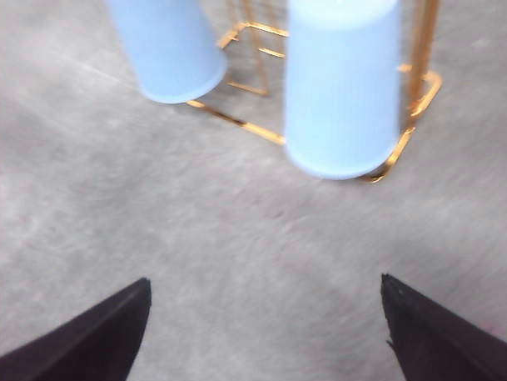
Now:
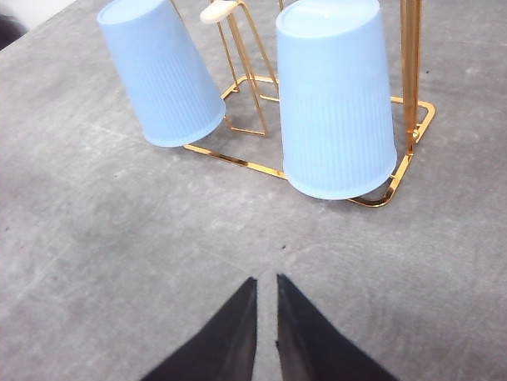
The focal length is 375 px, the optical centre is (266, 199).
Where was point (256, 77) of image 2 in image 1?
[259, 26]
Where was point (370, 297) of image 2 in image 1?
[361, 268]
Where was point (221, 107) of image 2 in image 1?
[222, 64]
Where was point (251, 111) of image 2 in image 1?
[252, 65]
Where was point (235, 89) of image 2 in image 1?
[235, 37]
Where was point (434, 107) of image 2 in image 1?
[440, 81]
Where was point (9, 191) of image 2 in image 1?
out of view
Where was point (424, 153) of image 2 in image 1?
[426, 128]
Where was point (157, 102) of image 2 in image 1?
[157, 56]
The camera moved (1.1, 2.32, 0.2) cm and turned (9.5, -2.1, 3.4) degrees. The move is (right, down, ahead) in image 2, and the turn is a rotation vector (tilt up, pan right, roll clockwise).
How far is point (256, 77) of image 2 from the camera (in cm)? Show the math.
In image 1: (259, 26)
Lens distortion: small
Without the rotation = (259, 26) rotated by (-9.5, 2.1, -3.4) degrees = (265, 97)
Shift in y = 97 - 77 = 20 px
Pixels from centre = 97 - 199 = -102 px
Depth = (focal length * move down - pixels from centre * move ahead) / shift = (375 * 2.32 - (-102) * 0.2) / 20 = (870 - (-20.4)) / 20 = 890.4 / 20 = 44.5 cm
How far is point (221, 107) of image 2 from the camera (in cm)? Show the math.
In image 1: (222, 64)
Lens distortion: small
Without the rotation = (222, 64) rotated by (-9.5, 2.1, -3.4) degrees = (232, 133)
Shift in y = 133 - 107 = 26 px
Pixels from centre = 133 - 199 = -66 px
Depth = (focal length * move down - pixels from centre * move ahead) / shift = (375 * 2.32 - (-66) * 0.2) / 26 = (870 - (-13.2)) / 26 = 883.2 / 26 = 34.0 cm
